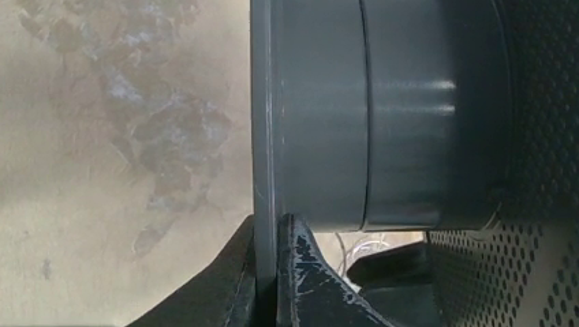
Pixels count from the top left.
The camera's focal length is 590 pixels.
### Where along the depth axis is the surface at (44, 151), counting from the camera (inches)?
12.0 in

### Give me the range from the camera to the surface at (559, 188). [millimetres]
136 mm

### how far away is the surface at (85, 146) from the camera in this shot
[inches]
12.7 in

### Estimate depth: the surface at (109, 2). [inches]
13.4 in

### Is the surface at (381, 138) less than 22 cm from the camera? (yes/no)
Yes

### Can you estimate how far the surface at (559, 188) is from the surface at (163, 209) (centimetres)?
26.6 cm

